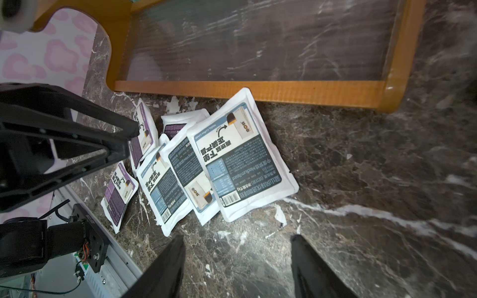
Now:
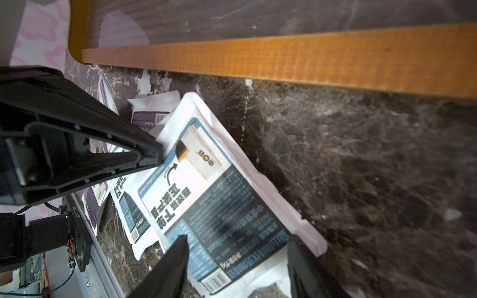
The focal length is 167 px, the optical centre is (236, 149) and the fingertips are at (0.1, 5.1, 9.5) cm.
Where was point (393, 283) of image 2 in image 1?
[331, 195]
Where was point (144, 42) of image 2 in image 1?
[174, 79]
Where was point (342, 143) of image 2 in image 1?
[303, 131]
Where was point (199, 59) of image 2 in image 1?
[224, 90]
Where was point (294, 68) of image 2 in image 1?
[278, 95]
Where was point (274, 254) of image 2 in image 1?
[269, 188]
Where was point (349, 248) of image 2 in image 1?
[311, 183]
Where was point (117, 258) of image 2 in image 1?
[140, 247]
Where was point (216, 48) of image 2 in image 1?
[236, 84]
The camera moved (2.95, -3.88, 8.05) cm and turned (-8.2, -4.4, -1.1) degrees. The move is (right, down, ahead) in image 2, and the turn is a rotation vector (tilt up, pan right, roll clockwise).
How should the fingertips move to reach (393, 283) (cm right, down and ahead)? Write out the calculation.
Same point in image 1: (331, 195)
Lens distortion: small
Corrected for the turn = (331, 195) rotated by (8.2, 4.4, 1.1) degrees = (345, 174)
Disparity in y = 174 - 283 = -109 px
Pixels from centre = 174 - 149 = 25 px
Depth = (focal length * move down - pixels from centre * move ahead) / disparity = (167 * (-3.88) - 25 * 8.05) / (-109) = (-647.96 - 201.25) / (-109) = -849.21 / (-109) = 7.8 cm
Right of the camera ~ 7.3 cm
Down from the camera ~ 5.9 cm
From the fingertips = (right, down, depth) - fingertips = (7.3, 5.9, 7.8) - (0.1, 5.1, 9.5) = (7.2, 0.8, -1.7) cm
Between the fingers? no
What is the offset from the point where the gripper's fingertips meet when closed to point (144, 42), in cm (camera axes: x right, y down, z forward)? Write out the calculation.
Same point in image 1: (174, 79)
Lens distortion: small
Corrected for the turn = (174, 79) rotated by (8.2, 4.4, 1.1) degrees = (186, 50)
Disparity in x = 186 - 144 = 42 px
Pixels from centre = 186 - 236 = -50 px
Depth = (focal length * move right - pixels from centre * move ahead) / disparity = (167 * 2.95 - (-50) * 8.05) / 42 = (492.65 - (-402.5)) / 42 = 895.15 / 42 = 21.3 cm
Right of the camera ~ -11.8 cm
Down from the camera ~ -12.7 cm
From the fingertips = (right, down, depth) - fingertips = (-11.8, -12.7, 21.3) - (0.1, 5.1, 9.5) = (-11.9, -17.8, 11.8) cm
Between the fingers? no
